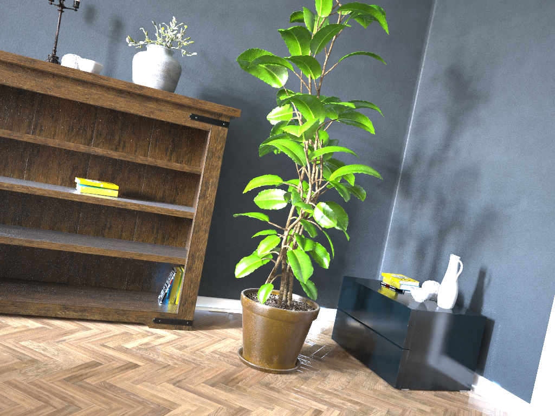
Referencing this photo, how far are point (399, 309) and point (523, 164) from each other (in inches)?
37.8

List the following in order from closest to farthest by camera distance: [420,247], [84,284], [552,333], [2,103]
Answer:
[552,333]
[2,103]
[84,284]
[420,247]

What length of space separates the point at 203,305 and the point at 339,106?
1436 millimetres

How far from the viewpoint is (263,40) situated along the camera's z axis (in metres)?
2.89

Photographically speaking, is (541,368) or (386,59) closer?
(541,368)

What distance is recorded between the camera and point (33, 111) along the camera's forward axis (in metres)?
2.47

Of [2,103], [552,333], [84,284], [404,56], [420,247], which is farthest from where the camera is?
[404,56]

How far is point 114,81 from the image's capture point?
2194mm

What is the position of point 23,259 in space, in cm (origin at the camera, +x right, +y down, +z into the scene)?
(-134, 23, 254)

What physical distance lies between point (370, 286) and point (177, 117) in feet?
4.42

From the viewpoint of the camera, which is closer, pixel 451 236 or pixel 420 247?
pixel 451 236

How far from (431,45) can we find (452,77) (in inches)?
15.5

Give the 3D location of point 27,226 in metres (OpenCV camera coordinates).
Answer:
(-1.31, 0.06, 2.53)

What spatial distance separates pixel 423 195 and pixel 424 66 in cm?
91

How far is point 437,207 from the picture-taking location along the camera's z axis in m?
2.93

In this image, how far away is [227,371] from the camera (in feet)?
6.80

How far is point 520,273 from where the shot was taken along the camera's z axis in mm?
2316

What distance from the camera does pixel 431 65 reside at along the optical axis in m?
3.21

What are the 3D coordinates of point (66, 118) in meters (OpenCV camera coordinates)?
(-1.11, -0.51, 2.53)

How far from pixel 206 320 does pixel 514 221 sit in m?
1.72

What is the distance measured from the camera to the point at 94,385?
1.72 metres

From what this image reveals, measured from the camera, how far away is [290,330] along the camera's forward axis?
2118mm

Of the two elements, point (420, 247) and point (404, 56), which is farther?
point (404, 56)
